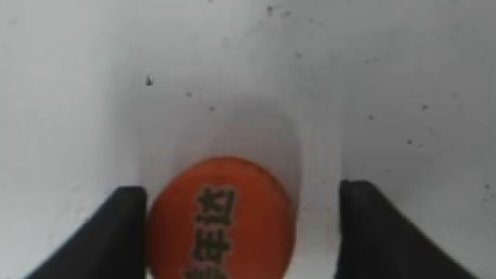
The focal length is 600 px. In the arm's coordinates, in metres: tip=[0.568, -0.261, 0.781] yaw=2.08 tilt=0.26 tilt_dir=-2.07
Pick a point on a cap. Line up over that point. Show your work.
Cap: at (221, 234)
Spot straight below the gripper: (244, 229)
Offset right in the image ≈ -0.003 m
Offset up in the image ≈ 0.004 m
Image right, in the arm's axes = (cos(yaw), sin(yaw)) = (cos(2.08), sin(2.08)) = (-0.487, 0.873)
Image up, in the arm's axes = (-sin(yaw), cos(yaw)) = (-0.873, -0.487)
Move = offset right × image right + offset up × image up = -0.003 × (-0.487, 0.873) + 0.004 × (-0.873, -0.487) = (-0.002, -0.005) m
Goal = tip + move = (0.568, -0.261) + (-0.002, -0.005) = (0.566, -0.266) m
Distance to move = √((-0.002)² + (-0.005)²) = 0.005 m
Lined up before moving (within 0.02 m)? 0.005 < 0.02, so yes
